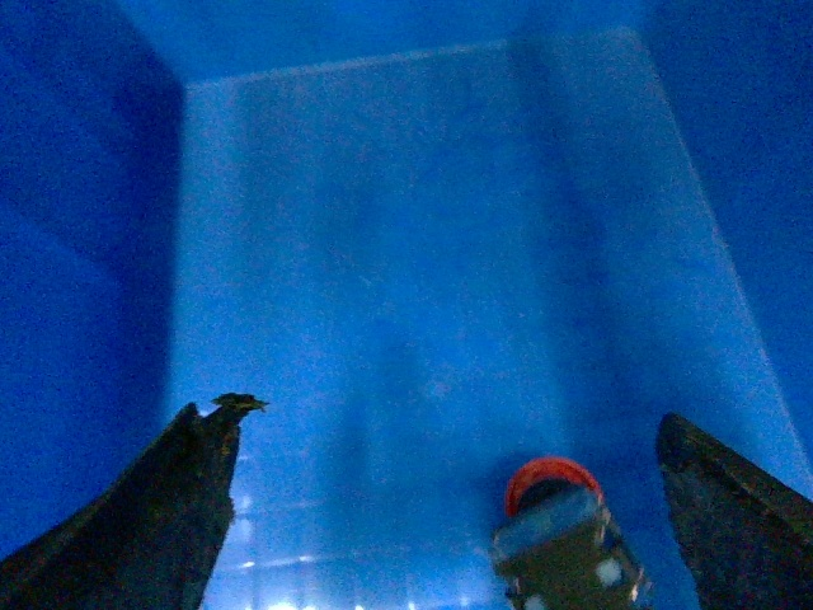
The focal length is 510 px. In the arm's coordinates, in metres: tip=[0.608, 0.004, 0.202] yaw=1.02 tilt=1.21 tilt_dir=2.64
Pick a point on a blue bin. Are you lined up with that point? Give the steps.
Blue bin: pixel (382, 256)
Where the gripper would land, going straight down: (461, 580)
Error right in the picture ~ -0.034 m
Error up in the picture ~ 0.154 m
Picture right, in the arm's axes = (cos(yaw), sin(yaw)) = (cos(1.02), sin(1.02)) = (0.523, 0.852)
Picture up, in the arm's axes = (-sin(yaw), cos(yaw)) = (-0.852, 0.523)
Move = error right * picture right + error up * picture up = -0.034 * (0.523, 0.852) + 0.154 * (-0.852, 0.523) = (-0.149, 0.052) m
Target = tip + move = (0.608, 0.004) + (-0.149, 0.052) = (0.459, 0.056) m
Distance to move = sqrt((-0.149)**2 + 0.052**2) = 0.158 m
Lined up (within 0.02 m)? 0.158 >= 0.02, so no
